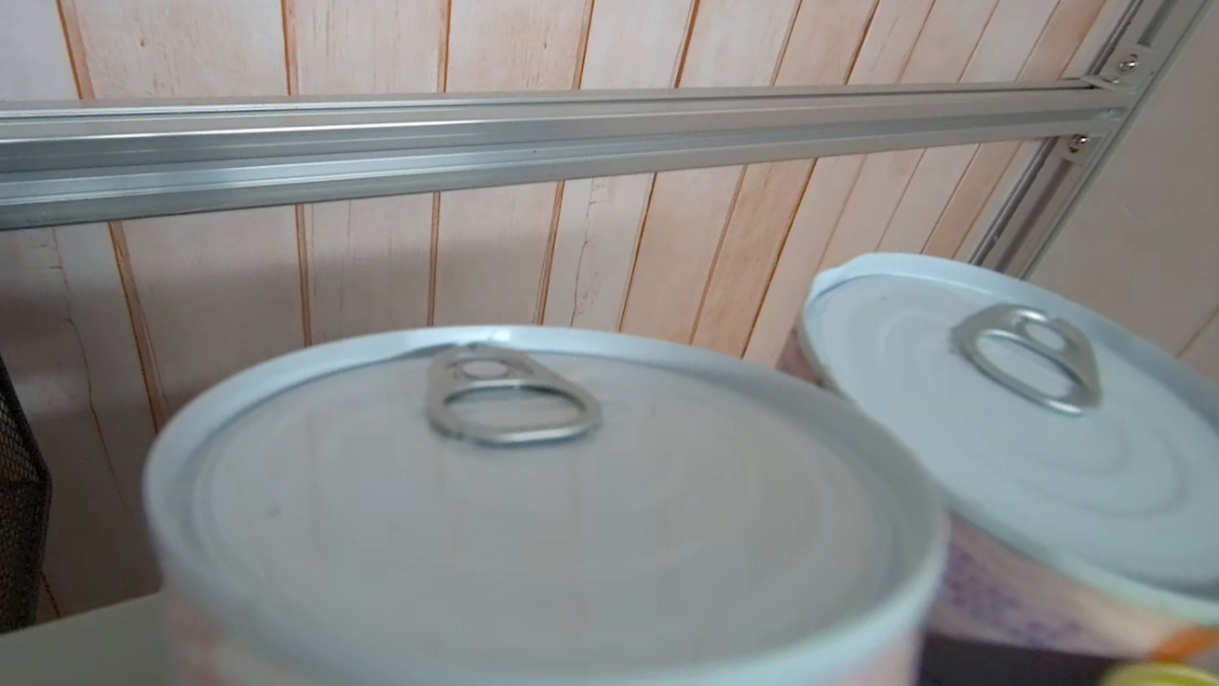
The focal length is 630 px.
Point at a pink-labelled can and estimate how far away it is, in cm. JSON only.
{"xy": [1146, 530], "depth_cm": 8.6}
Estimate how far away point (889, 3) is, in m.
0.39
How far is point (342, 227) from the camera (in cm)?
30.8
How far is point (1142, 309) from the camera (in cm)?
52.5
